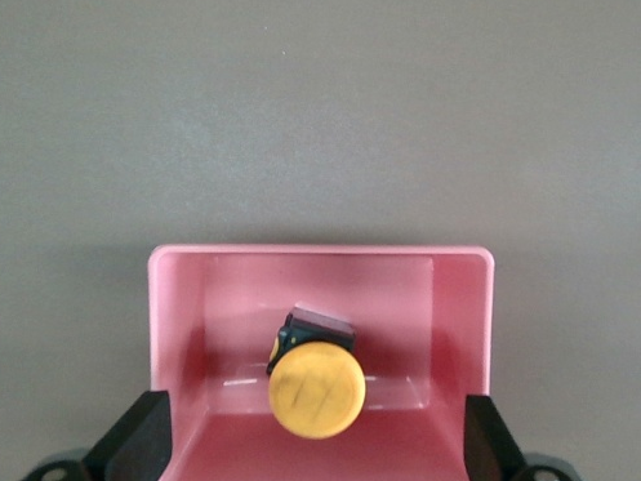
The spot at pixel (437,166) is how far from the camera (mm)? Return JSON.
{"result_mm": 277}
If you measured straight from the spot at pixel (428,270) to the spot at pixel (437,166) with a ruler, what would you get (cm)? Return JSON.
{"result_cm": 5.8}
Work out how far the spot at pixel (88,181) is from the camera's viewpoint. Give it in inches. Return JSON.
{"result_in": 10.7}
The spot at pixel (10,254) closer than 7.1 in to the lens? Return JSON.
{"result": false}
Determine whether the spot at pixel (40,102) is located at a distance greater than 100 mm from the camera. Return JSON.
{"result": true}
